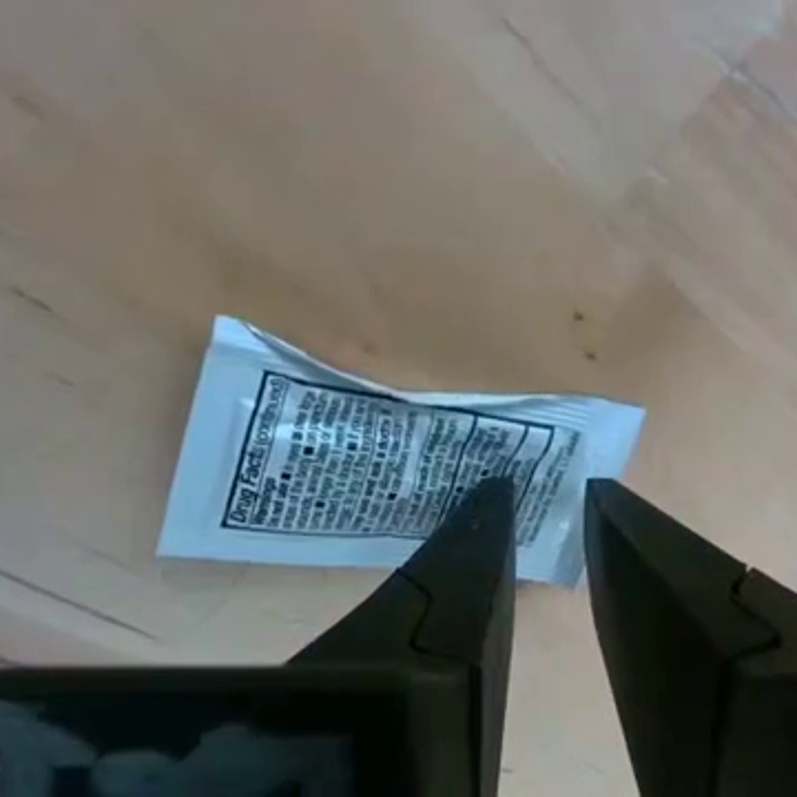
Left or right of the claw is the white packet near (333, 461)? left
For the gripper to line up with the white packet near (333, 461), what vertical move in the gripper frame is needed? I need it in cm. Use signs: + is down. -1.4
